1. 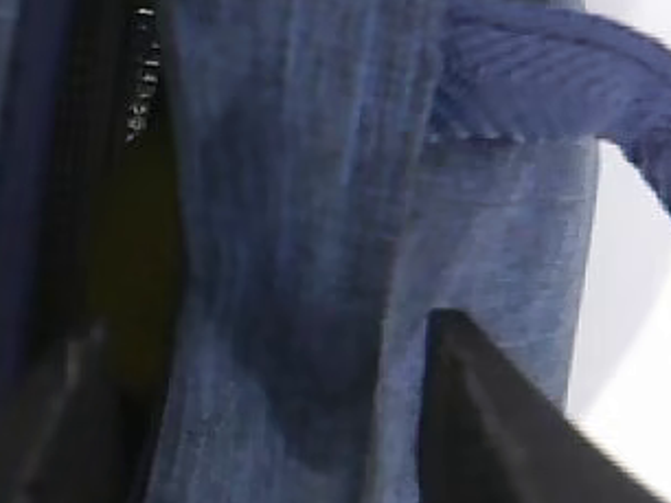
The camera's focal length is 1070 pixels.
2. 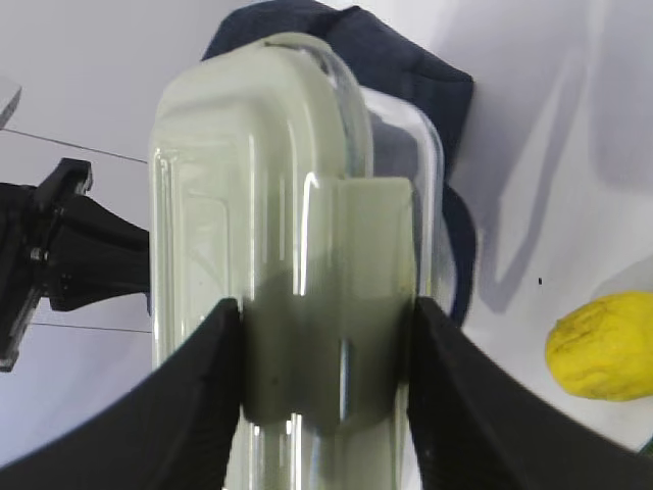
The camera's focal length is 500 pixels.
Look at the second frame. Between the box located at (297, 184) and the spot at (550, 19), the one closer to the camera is the box located at (297, 184).
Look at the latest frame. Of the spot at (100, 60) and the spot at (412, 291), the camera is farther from the spot at (100, 60).
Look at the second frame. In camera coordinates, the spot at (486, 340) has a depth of 13 inches.
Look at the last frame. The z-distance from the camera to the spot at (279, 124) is 4 inches.
